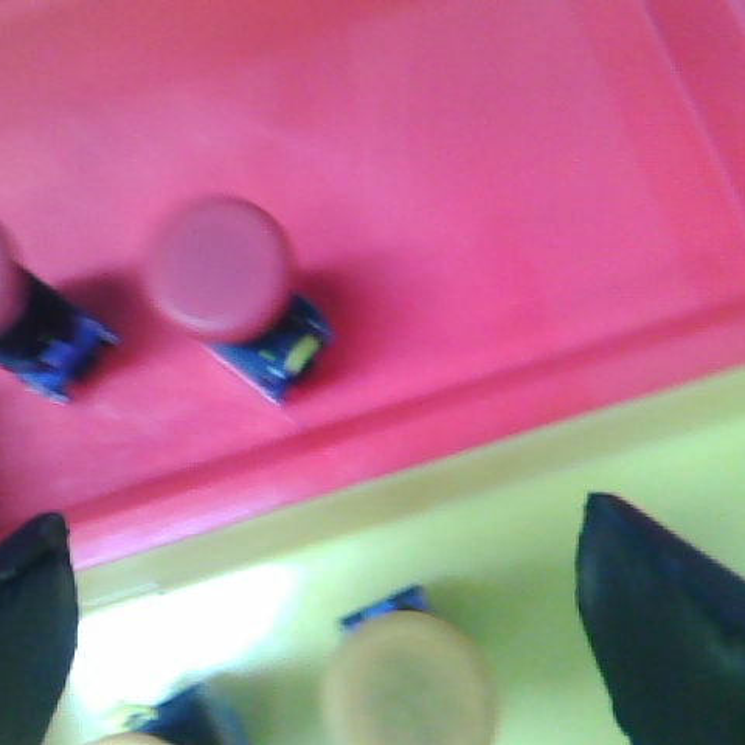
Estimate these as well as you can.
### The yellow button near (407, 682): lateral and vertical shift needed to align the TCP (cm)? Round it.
2 cm right; 5 cm down

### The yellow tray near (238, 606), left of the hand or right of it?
left

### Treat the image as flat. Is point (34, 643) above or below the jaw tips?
below

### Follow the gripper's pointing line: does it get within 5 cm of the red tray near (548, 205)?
no

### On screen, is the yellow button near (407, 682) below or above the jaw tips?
below

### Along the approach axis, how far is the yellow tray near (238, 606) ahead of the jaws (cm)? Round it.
about 10 cm

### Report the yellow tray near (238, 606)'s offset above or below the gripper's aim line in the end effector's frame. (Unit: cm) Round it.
9 cm down

